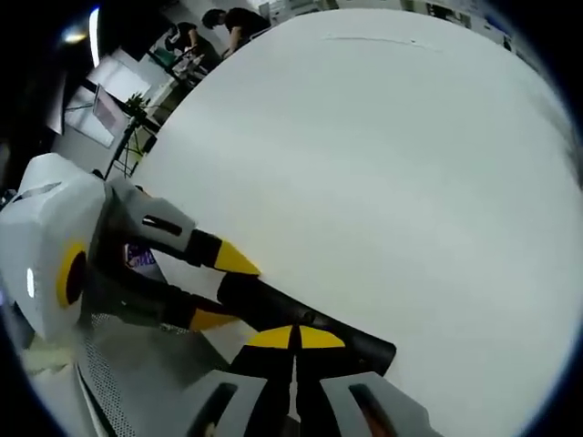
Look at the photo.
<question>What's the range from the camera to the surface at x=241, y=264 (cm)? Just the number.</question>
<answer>14.5</answer>
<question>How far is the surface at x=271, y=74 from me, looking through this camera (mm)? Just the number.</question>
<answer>271</answer>
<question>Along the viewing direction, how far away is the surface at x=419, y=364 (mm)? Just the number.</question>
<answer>93</answer>
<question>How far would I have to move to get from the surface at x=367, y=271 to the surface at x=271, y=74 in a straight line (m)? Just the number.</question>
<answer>0.374</answer>
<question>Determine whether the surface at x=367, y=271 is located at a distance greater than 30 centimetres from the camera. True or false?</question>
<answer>False</answer>
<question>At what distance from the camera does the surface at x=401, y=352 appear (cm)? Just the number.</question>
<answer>10.2</answer>
